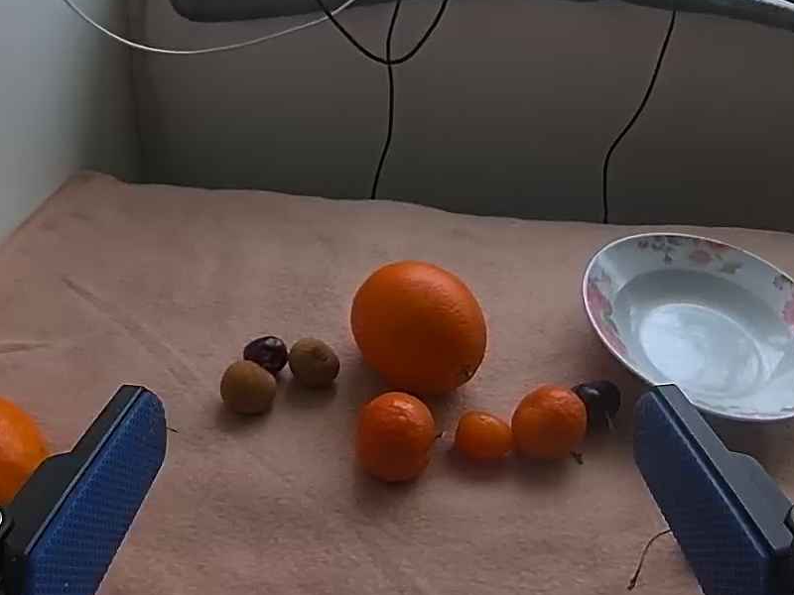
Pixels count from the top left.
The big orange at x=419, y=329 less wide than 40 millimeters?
no
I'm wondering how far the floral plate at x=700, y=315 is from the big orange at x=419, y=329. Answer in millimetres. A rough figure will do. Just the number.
211
